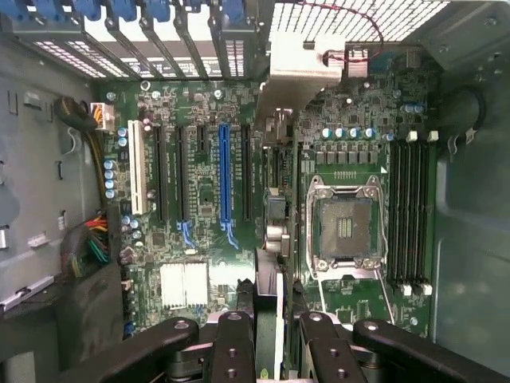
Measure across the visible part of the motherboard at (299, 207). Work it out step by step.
True span ~ 30.2 cm
Edges: (122, 219), (433, 198)
Span in pixels = sqrt((433 - 122)**2 + (219 - 198)**2) = 312 px
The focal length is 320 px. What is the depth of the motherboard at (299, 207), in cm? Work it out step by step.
Depth = focal length * true span / span in pixels = 320 * 30.2 / 312 = 31.0 cm
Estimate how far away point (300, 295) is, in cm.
13.4
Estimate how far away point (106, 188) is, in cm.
29.8
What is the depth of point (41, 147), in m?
0.219
